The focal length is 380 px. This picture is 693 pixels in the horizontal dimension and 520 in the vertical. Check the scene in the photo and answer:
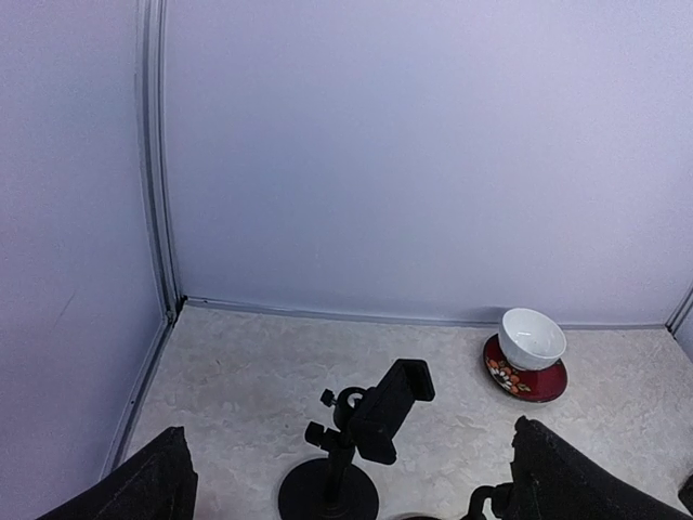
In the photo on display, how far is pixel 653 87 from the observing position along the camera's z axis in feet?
1.485

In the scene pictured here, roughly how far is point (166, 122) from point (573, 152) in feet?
2.044

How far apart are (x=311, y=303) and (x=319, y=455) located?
0.292m

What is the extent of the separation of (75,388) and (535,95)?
71.0cm

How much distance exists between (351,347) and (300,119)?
349 mm

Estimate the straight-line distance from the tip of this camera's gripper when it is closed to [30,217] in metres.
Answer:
0.339

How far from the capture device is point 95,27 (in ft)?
0.962

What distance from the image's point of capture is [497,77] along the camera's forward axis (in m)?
0.464

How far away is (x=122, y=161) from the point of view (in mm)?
431

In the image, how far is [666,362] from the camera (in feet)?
2.043

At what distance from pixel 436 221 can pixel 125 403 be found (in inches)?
21.62

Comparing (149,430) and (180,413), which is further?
(180,413)

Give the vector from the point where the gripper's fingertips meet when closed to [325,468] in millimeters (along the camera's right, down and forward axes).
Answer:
(-27, 188, 302)

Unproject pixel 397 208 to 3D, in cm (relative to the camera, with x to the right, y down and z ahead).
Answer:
(7.6, -7.9, 57.2)

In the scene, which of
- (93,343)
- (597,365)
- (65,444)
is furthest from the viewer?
(597,365)

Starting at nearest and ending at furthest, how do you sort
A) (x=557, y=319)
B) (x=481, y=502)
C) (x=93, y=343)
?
(x=481, y=502) < (x=93, y=343) < (x=557, y=319)

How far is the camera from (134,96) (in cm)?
42.7

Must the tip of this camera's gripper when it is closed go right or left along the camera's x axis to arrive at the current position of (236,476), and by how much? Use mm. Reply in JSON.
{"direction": "left", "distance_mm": 130}

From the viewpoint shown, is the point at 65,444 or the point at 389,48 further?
the point at 389,48

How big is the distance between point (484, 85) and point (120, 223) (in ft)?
1.741

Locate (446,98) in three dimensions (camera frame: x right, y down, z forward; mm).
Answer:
(136, -223, 482)

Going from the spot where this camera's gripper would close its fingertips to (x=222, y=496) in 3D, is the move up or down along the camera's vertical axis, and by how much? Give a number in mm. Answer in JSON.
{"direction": "down", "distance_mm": 214}

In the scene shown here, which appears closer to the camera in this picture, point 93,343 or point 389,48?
point 93,343

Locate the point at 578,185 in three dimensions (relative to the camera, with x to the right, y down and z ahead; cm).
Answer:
(38.8, -12.6, 55.4)

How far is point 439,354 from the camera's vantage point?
1.971ft

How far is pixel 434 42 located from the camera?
0.439 metres

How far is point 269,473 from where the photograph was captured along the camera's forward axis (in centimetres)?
39.4
